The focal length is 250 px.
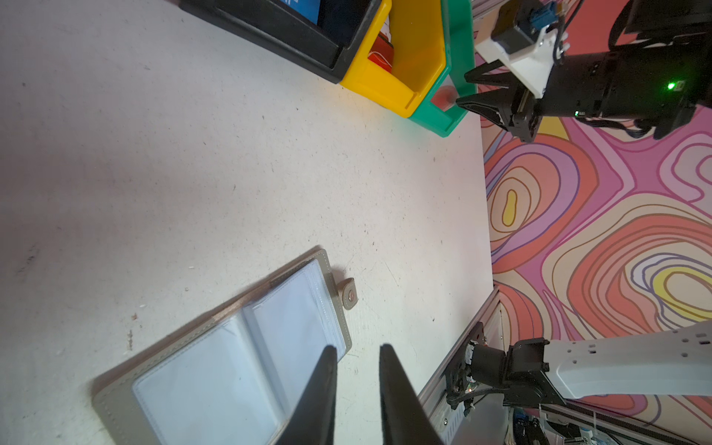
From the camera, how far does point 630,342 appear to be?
1.069 ft

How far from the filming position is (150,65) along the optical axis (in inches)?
5.65

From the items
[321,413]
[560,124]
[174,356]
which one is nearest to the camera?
[321,413]

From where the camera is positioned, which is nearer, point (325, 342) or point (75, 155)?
point (75, 155)

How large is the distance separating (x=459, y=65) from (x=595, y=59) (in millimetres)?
172

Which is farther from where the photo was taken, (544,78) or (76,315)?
(544,78)

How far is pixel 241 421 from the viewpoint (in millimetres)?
172

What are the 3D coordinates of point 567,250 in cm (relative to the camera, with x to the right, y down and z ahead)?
(52.6, 7.4, 62.2)

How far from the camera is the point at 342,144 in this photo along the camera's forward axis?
26.2 centimetres

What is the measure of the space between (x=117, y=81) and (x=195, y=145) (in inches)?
1.72

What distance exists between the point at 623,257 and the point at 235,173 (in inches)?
31.19

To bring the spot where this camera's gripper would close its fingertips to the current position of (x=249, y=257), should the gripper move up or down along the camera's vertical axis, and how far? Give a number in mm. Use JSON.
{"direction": "up", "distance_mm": 24}

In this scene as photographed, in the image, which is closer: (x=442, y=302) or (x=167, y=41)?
(x=167, y=41)

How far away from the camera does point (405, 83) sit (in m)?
0.304

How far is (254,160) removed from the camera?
0.189 meters

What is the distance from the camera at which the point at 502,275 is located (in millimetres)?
724

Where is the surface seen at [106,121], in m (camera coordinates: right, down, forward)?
(-0.130, -0.048, 0.129)

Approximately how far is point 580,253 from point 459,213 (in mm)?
358

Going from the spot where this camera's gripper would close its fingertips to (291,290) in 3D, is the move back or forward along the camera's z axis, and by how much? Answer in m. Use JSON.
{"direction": "forward", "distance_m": 0.101}

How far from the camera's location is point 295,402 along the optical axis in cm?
20.0

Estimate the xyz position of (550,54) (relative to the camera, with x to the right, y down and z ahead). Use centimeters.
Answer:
(19.9, -15.8, 25.5)

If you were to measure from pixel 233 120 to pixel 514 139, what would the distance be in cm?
72.3

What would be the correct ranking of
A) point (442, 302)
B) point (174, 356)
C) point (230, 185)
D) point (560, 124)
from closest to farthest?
point (174, 356), point (230, 185), point (442, 302), point (560, 124)

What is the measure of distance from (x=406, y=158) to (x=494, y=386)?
40.6cm

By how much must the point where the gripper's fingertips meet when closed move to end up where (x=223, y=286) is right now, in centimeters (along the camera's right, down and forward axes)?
(-9.0, -0.8, 7.4)

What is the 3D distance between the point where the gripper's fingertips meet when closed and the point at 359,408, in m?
0.219

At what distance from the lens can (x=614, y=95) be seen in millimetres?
236
